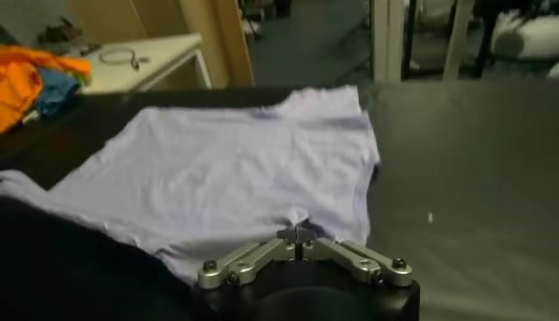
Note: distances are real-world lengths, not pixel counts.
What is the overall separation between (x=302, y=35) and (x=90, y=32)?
2426 millimetres

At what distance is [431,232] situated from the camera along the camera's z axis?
331 millimetres

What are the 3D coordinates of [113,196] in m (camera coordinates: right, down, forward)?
(-0.282, 0.053, 0.477)

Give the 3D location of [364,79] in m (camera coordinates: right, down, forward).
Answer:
(0.697, -0.717, 2.404)

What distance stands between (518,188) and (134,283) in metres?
0.491

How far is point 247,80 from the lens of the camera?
245.3cm

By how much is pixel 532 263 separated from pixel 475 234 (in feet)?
0.172

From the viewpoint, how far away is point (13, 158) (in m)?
0.665

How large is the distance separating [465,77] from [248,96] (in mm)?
2158

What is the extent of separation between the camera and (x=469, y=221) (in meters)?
0.333

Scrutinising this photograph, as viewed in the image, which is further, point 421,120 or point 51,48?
point 51,48

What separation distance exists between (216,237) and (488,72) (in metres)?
2.616

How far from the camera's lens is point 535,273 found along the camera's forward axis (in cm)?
27.7

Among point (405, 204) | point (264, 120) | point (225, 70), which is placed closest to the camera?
point (405, 204)

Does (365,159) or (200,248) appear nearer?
(200,248)

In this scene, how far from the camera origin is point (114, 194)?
48.0 centimetres

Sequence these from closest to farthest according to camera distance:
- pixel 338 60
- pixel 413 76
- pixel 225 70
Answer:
1. pixel 413 76
2. pixel 225 70
3. pixel 338 60

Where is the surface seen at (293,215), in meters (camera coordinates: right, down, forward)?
(0.014, 0.064, 0.365)

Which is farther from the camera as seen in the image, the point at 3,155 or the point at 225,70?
the point at 225,70

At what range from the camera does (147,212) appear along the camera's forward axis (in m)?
0.432

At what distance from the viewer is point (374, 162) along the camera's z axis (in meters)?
0.429

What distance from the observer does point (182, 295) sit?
1.066 feet

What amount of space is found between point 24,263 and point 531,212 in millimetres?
664
